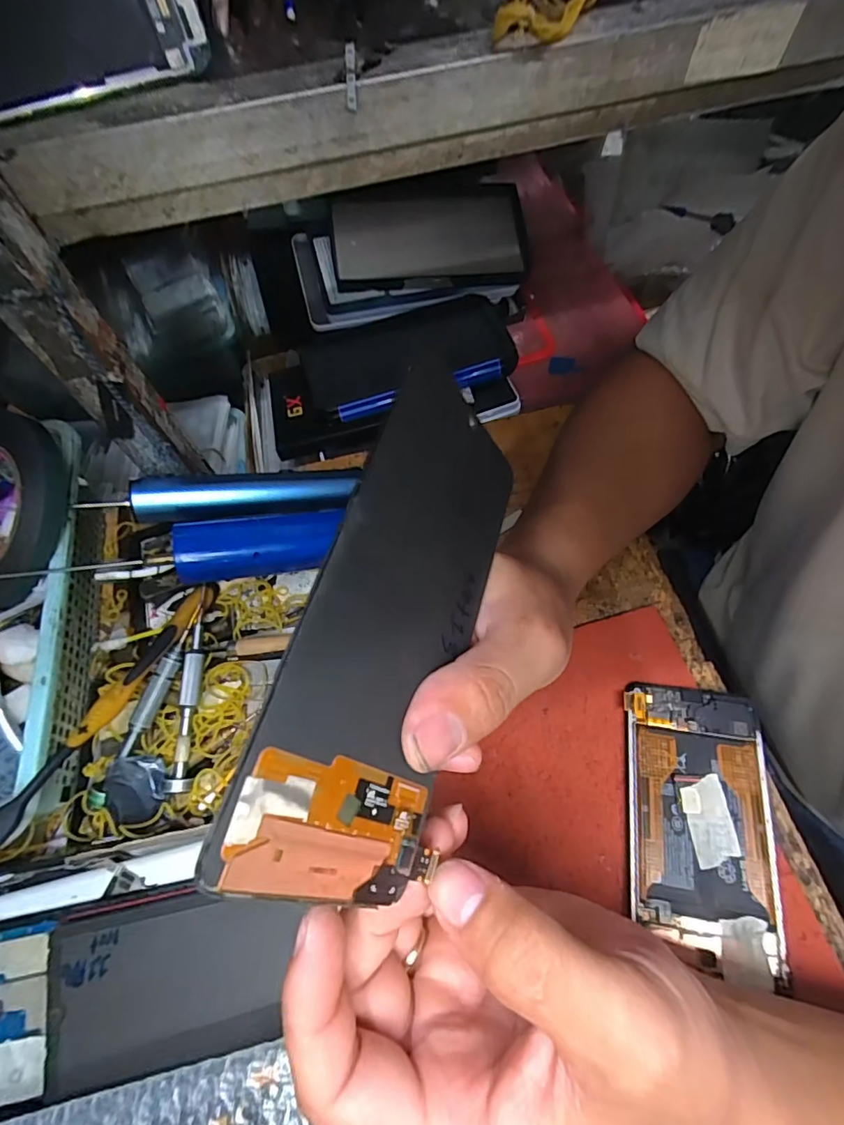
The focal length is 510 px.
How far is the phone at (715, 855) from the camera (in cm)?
27.5
